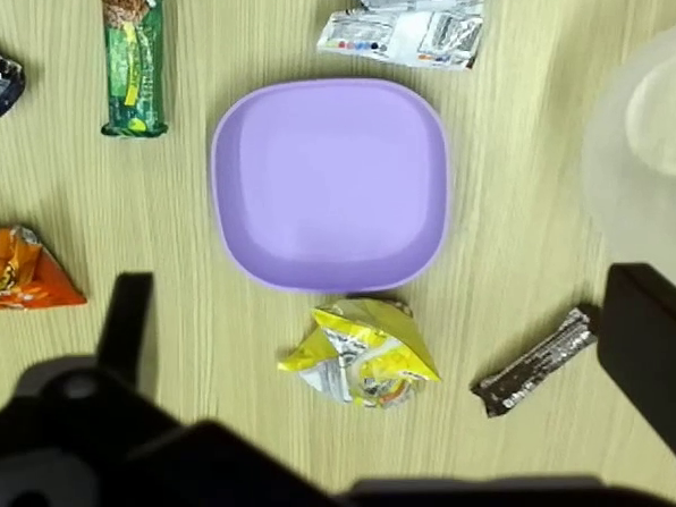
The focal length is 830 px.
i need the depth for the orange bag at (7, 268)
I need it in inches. Estimated at 26.3in.
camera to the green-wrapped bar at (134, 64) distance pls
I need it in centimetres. 60.7cm or so.
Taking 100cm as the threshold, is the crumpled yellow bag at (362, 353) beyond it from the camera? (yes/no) no
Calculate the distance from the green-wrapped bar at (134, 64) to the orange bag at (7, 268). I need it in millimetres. About 209mm.
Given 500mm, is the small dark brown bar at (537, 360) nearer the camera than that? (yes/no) no
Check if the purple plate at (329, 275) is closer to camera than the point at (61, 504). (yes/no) no
